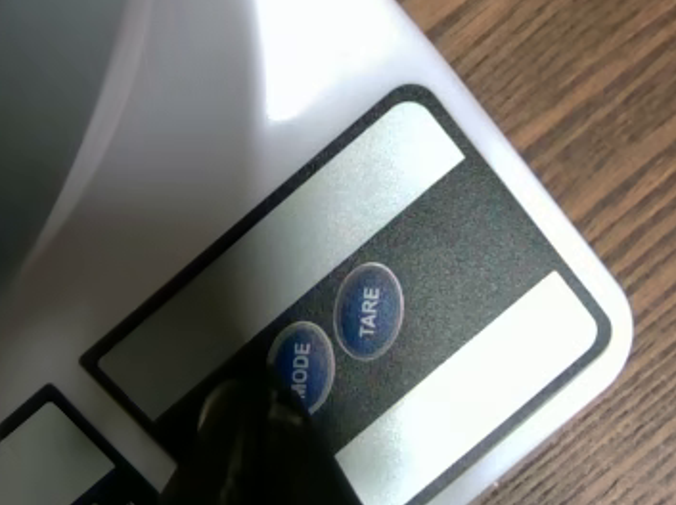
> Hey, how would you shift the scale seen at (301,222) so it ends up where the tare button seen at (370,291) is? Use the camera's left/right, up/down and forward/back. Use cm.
right 1.1 / down 1.1 / forward 0.2
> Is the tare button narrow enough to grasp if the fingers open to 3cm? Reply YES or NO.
YES
